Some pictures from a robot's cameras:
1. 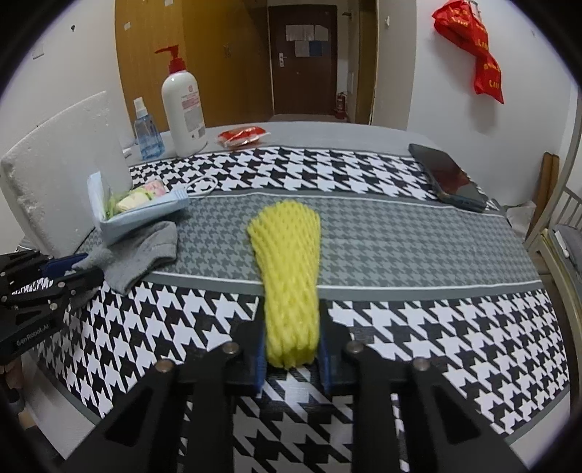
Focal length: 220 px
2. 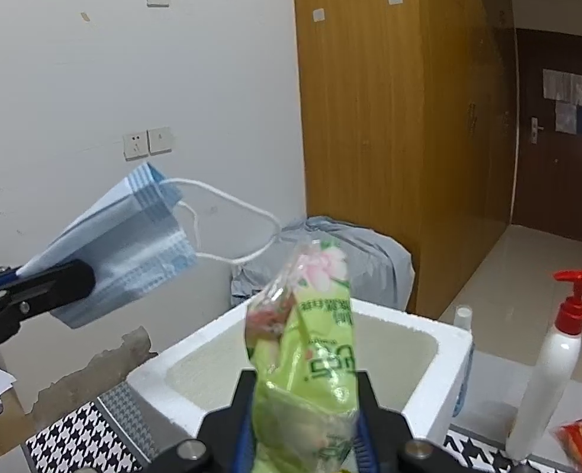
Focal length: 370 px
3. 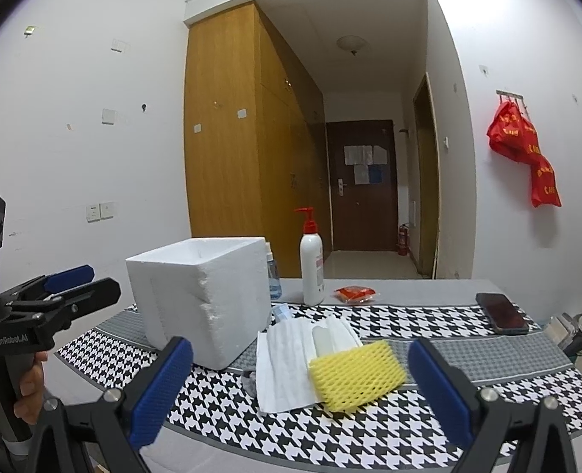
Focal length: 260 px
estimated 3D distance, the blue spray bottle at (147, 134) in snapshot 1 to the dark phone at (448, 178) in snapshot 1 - 50cm
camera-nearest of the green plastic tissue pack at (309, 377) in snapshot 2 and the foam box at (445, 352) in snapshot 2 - the green plastic tissue pack
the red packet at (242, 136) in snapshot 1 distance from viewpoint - 30cm
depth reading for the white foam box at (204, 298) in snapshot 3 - 31cm
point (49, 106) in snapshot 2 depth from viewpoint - 83cm
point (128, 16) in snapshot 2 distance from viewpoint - 94cm
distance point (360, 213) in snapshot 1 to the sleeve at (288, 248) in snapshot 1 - 10cm
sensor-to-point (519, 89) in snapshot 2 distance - 286cm
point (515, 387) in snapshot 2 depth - 36cm
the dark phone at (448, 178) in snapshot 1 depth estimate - 23cm
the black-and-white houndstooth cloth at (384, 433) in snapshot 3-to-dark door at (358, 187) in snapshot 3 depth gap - 369cm
